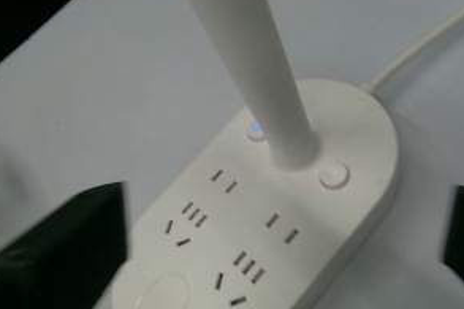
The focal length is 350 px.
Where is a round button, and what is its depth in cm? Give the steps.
Location: (334, 173)
Edges: (322, 182), (347, 169)
Apparent size = √((347 − 322)² + (182 − 169)²) = 28 px
Actual size ≈ 1.4 cm
Depth = focal length × actual size ÷ apparent size = 350 × 1.4 ÷ 28 = 17.5 cm
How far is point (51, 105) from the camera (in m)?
0.34
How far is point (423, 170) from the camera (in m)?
0.19
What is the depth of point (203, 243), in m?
0.18
